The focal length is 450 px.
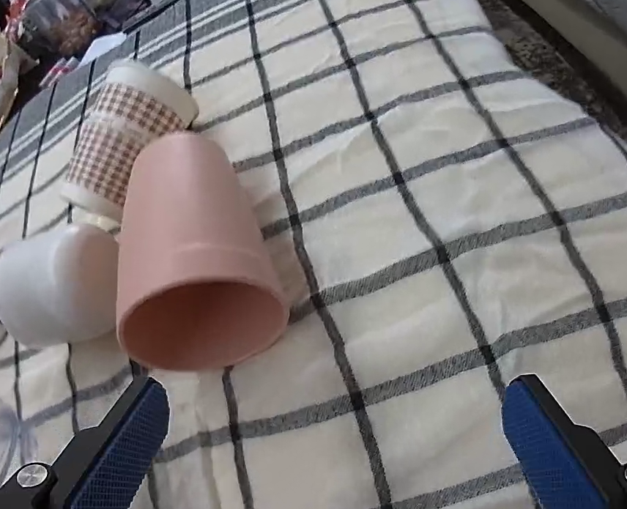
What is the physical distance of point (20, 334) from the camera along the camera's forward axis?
0.210 m

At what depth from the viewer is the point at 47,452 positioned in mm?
220

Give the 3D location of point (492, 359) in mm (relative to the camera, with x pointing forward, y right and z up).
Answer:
(170, 73, -43)

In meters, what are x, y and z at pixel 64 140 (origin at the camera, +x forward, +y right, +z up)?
(0.361, -0.229, 0.105)

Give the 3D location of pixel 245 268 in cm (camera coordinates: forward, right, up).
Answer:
(16.5, -2.5, -0.5)

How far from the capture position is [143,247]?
0.568ft

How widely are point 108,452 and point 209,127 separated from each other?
24.9 cm

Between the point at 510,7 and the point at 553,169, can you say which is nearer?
the point at 553,169

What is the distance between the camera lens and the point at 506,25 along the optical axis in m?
0.891

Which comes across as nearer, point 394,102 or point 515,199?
point 515,199

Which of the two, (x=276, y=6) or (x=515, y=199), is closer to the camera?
(x=515, y=199)

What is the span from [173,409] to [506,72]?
0.856 ft

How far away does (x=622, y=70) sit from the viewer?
0.521 meters

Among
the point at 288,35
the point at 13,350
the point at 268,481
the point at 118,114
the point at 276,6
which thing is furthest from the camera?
the point at 276,6

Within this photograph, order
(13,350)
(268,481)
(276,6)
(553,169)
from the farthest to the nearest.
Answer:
1. (276,6)
2. (13,350)
3. (553,169)
4. (268,481)

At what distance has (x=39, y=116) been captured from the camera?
410 millimetres

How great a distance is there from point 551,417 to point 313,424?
11.8 cm

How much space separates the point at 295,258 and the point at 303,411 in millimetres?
75

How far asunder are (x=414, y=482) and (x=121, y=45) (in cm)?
46.5

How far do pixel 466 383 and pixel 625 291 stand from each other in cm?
8.2

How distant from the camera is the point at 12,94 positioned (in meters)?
0.534

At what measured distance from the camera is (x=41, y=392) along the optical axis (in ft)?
0.792

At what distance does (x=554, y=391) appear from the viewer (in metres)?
0.156
